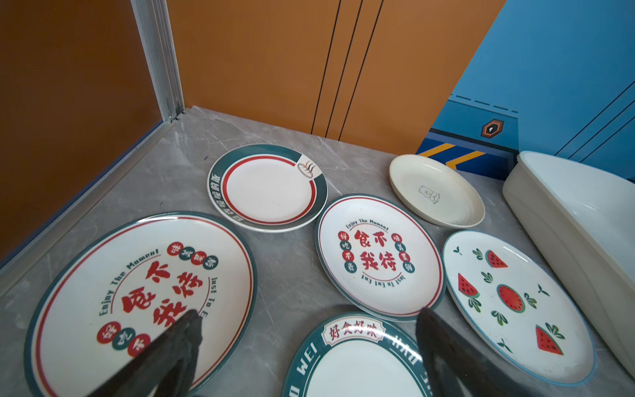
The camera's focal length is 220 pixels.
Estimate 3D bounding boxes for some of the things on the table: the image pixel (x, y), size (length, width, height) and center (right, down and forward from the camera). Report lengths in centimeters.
watermelon print oval plate: [267, 188]; [19.2, 18.4, 2.0]; [-8.1, -2.1, 38.8] cm

